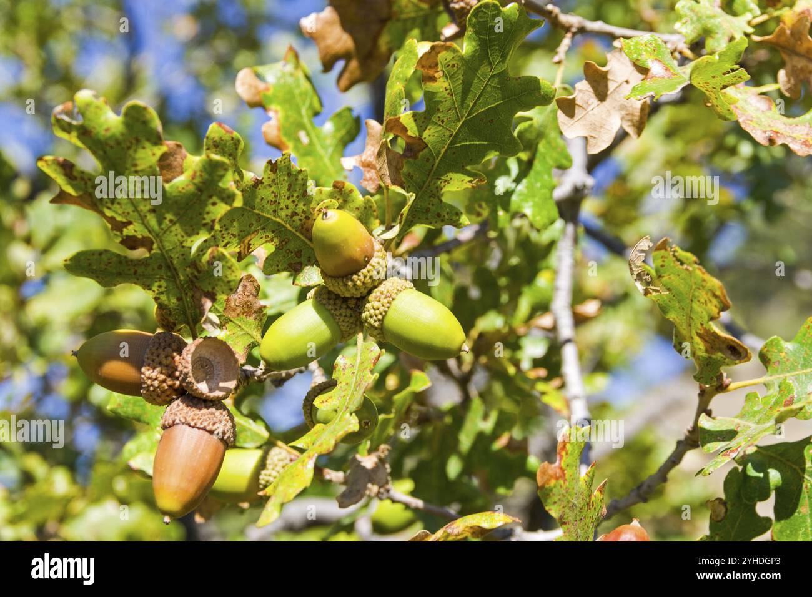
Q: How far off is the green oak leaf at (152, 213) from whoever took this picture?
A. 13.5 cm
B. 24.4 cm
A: B
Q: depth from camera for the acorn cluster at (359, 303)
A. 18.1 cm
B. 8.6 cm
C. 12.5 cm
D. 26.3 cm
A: D
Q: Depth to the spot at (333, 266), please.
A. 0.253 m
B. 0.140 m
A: A
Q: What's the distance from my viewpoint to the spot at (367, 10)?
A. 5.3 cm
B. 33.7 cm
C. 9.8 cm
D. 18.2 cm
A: B
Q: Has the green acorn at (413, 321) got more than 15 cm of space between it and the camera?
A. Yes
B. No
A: A
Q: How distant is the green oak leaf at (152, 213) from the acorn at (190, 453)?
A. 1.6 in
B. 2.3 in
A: B
